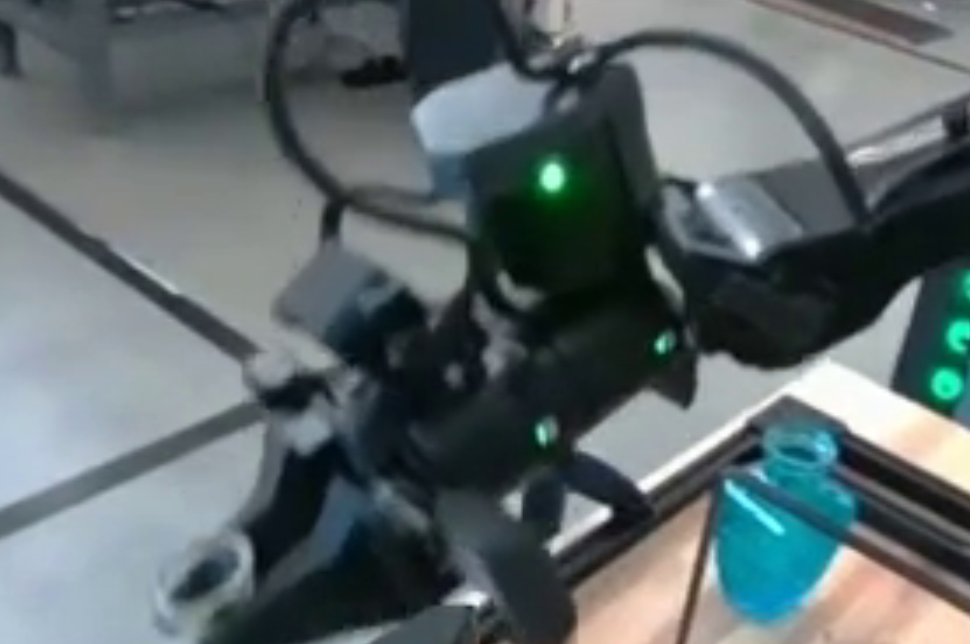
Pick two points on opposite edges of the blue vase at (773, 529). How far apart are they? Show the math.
Actual span ~ 13.0 cm
Edges: (736, 605), (823, 430)
Span in pixels = sqrt((823 - 736)**2 + (605 - 430)**2) = 195 px
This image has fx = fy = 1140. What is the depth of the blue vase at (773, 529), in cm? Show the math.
Depth = focal length * actual span / span in pixels = 1140 * 13.0 / 195 = 76.0 cm
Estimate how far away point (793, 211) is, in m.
0.43
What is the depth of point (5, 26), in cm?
358.2
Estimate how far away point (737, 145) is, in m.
3.91
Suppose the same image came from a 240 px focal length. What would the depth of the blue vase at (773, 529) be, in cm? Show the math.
Depth = focal length * actual span / span in pixels = 240 * 13.0 / 195 = 16.0 cm
